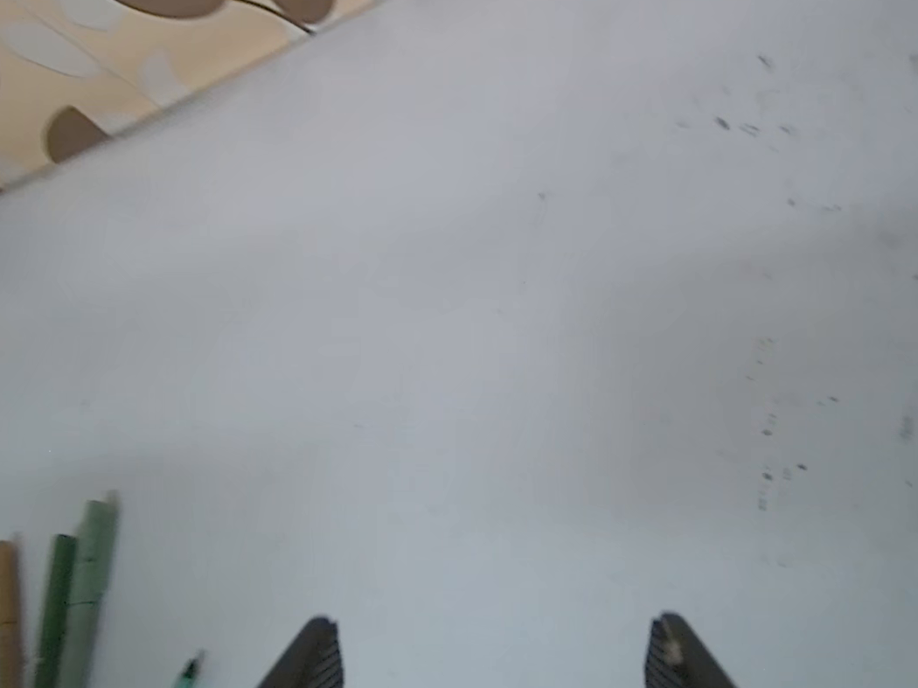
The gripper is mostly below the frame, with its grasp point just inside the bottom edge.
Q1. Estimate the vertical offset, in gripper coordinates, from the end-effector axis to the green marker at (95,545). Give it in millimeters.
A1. down 192 millimeters

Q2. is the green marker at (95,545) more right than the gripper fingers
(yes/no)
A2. no

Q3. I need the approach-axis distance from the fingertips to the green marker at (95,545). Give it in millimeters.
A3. about 201 millimeters

